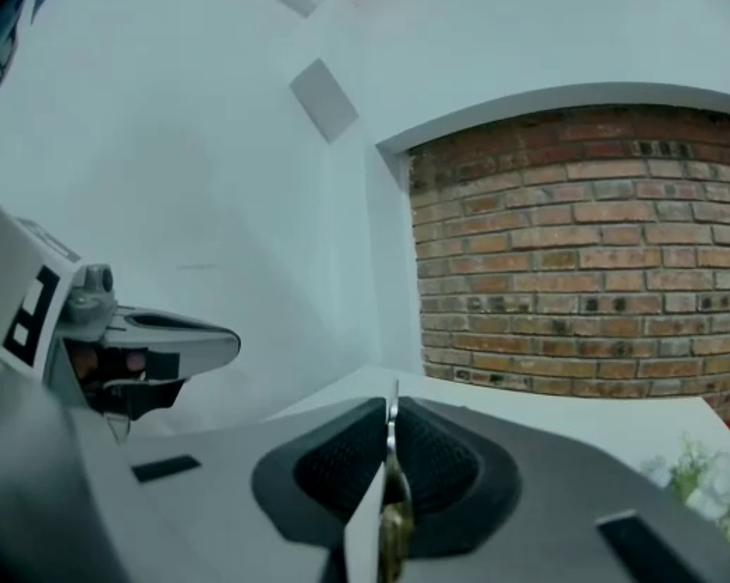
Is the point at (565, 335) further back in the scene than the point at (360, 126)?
No.
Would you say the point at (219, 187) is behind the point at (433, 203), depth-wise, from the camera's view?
No.
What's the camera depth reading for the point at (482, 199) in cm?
Roughly 53.0cm.
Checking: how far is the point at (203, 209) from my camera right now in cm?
Roughly 38.9cm.
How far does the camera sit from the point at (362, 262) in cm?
Roughly 57.5cm.
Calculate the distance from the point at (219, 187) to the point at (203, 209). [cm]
Roughly 6.2cm.
